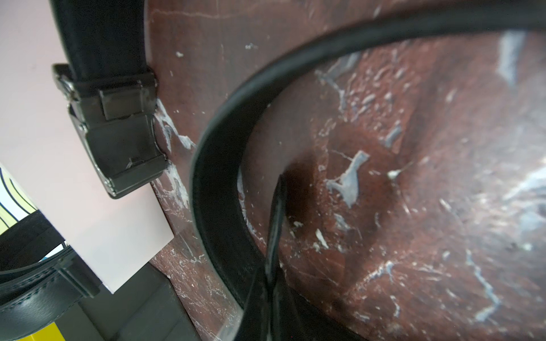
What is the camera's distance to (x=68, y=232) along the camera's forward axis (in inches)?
5.62

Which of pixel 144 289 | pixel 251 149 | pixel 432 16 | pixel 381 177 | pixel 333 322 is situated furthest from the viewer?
pixel 144 289

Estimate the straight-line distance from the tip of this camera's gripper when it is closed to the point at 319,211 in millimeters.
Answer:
39

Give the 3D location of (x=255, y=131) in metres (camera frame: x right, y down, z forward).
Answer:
(-0.006, -0.017, 0.095)

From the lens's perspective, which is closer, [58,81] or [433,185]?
[433,185]

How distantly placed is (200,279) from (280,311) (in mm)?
232

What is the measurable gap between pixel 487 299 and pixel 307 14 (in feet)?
0.391

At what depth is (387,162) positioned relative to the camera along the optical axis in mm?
70

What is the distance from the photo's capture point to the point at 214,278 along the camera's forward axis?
227mm

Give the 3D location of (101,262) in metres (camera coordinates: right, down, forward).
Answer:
(-0.144, 0.077, 0.165)

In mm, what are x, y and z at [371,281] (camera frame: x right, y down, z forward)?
(55, 56, 101)

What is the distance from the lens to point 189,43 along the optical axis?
0.091 meters

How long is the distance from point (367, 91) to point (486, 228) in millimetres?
58

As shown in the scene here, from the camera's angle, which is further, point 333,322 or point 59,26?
point 333,322

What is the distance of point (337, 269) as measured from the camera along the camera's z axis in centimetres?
11.0

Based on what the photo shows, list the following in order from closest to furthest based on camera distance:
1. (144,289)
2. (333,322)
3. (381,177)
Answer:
(381,177) → (333,322) → (144,289)

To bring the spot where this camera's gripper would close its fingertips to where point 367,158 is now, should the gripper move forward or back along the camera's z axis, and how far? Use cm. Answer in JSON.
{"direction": "back", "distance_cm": 2.2}

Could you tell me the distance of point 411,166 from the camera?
67 mm

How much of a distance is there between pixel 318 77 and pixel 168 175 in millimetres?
147

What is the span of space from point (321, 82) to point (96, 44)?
0.341 ft

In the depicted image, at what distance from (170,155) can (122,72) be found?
0.061 m

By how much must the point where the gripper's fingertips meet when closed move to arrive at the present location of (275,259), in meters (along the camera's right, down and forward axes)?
(0.002, -0.012, -0.008)

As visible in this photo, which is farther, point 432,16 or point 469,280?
point 469,280

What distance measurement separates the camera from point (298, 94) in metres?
0.075

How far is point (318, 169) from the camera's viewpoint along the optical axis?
0.283 feet

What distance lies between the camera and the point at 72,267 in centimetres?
15.3

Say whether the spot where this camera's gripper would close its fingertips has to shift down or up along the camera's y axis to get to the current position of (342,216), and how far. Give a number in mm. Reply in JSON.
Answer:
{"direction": "up", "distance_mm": 29}
